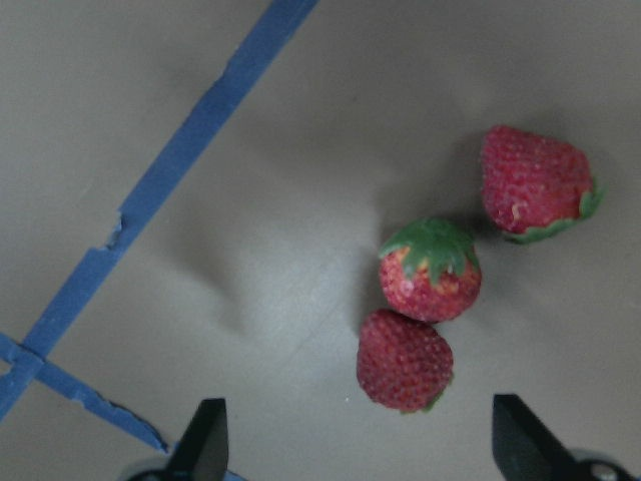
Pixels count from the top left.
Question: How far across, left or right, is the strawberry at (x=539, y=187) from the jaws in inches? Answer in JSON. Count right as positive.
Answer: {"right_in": 1.9}

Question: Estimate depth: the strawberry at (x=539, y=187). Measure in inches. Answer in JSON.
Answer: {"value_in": 5.0}

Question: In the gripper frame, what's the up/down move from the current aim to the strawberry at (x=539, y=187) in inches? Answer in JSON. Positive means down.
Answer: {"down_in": -3.0}

